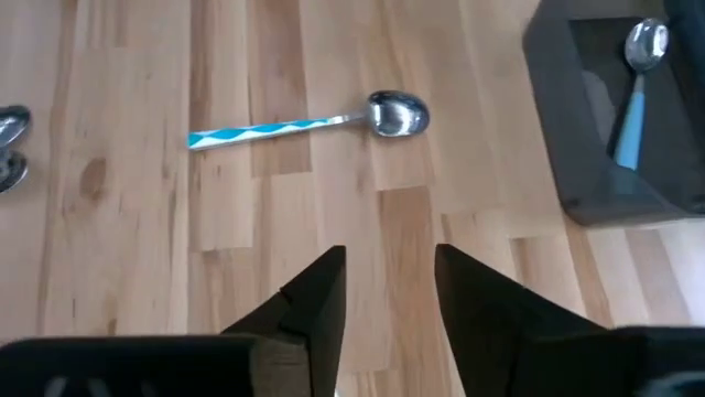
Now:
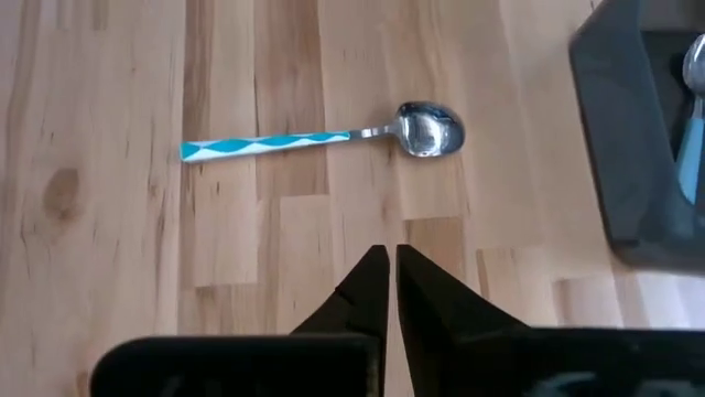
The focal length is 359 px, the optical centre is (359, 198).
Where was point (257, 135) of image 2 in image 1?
[250, 124]
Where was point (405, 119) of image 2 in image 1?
[376, 106]
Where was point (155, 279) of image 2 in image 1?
[169, 245]
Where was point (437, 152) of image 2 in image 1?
[405, 133]
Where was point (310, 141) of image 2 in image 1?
[294, 127]
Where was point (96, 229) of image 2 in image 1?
[121, 206]
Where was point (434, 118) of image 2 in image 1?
[403, 104]
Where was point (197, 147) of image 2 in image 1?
[201, 136]
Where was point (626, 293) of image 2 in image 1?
[578, 249]
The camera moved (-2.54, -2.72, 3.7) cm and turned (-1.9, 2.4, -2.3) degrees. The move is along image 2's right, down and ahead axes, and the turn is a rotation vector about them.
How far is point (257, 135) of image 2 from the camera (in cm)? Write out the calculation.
Same point in image 1: (250, 124)
Lens distortion: small
Corrected for the turn = (250, 124) rotated by (1.9, -2.4, 2.3) degrees = (236, 106)
Shift in y = 106 - 135 = -29 px
Pixels from centre = 106 - 198 = -92 px
Depth = (focal length × move down - pixels from centre × move ahead) / shift = (359 × (-2.72) - (-92) × 3.7) / (-29) = (-976.48 - (-340.4)) / (-29) = -636.08 / (-29) = 21.9 cm
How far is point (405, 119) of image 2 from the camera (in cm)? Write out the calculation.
Same point in image 1: (376, 106)
Lens distortion: small
Corrected for the turn = (376, 106) rotated by (1.9, -2.4, 2.3) degrees = (365, 94)
Shift in x = 365 - 405 = -40 px
Pixels from centre = 365 - 359 = 6 px
Depth = (focal length × move right - pixels from centre × move ahead) / shift = (359 × (-2.54) - 6 × 3.7) / (-40) = (-911.86 - 22.2) / (-40) = -934.06 / (-40) = 23.4 cm
